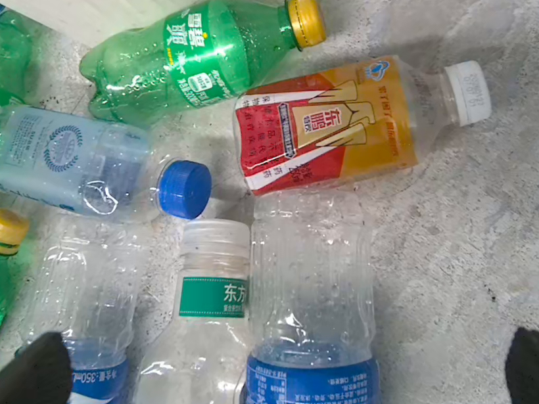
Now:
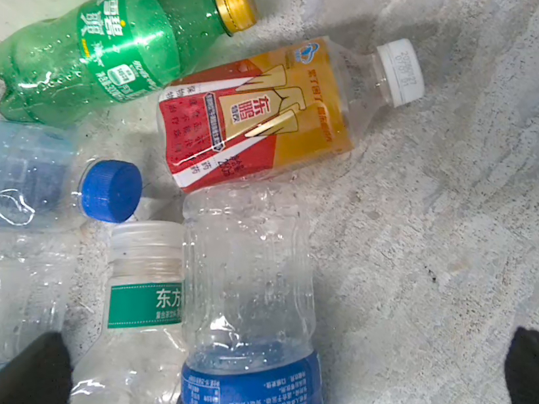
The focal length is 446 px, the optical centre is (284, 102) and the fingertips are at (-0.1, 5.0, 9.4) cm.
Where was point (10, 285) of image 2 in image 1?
[94, 268]
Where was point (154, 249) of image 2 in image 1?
[222, 246]
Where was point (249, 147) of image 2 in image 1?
[319, 156]
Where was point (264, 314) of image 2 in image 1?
[329, 314]
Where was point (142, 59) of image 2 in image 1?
[220, 69]
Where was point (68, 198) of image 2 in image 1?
[145, 193]
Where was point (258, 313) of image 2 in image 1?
[324, 313]
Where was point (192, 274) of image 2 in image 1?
[261, 272]
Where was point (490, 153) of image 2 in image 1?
out of view
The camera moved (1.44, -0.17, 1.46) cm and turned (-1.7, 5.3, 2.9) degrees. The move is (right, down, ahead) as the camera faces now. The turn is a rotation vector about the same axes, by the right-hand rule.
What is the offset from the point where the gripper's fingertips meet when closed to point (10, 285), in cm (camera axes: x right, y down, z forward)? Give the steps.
Same point in image 1: (94, 268)
Lens distortion: small
Without the rotation = (94, 268) rotated by (1.7, -5.3, -2.9) degrees = (54, 271)
Shift in x = 54 − 10 = 44 px
Pixels from centre = 54 − 284 = -230 px
Depth = (focal length × move right − pixels from centre × move ahead) ÷ shift = (446 × 1.44 − (-230) × 1.46) ÷ 44 = (642.24 − (-335.8)) ÷ 44 = 978.04 ÷ 44 = 22.2 cm
Right of the camera ≈ -13.7 cm
Down from the camera ≈ 8.6 cm
Offset = (right, down, depth) − fingertips = (-13.7, 8.6, 22.2) − (-0.1, 5.0, 9.4) = (-13.6, 3.6, 12.8) cm
Between the fingers? no
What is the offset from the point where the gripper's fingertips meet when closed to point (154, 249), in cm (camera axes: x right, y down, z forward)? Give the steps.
Same point in image 1: (222, 246)
Lens distortion: small
Without the rotation = (222, 246) rotated by (1.7, -5.3, -2.9) degrees = (187, 238)
Shift in x = 187 − 154 = 33 px
Pixels from centre = 187 − 284 = -97 px
Depth = (focal length × move right − pixels from centre × move ahead) ÷ shift = (446 × 1.44 − (-97) × 1.46) ÷ 33 = (642.24 − (-141.62)) ÷ 33 = 783.86 ÷ 33 = 23.8 cm
Right of the camera ≈ -6.9 cm
Down from the camera ≈ 7.4 cm
Offset = (right, down, depth) − fingertips = (-6.9, 7.4, 23.8) − (-0.1, 5.0, 9.4) = (-6.8, 2.4, 14.4) cm
Between the fingers? no
